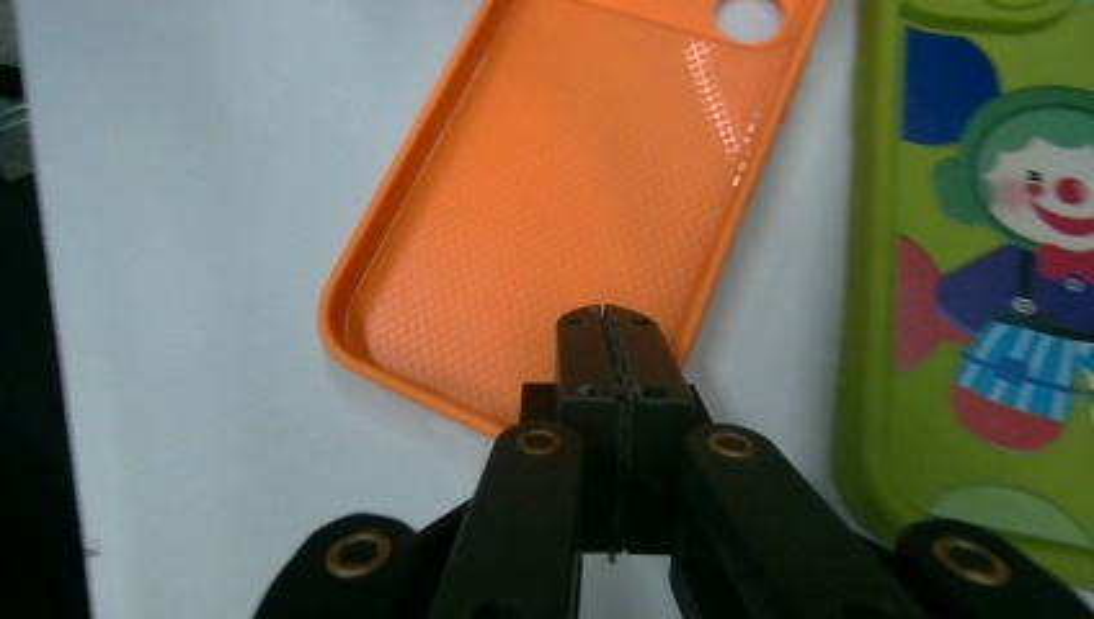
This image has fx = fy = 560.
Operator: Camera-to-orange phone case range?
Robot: About 13.1 centimetres
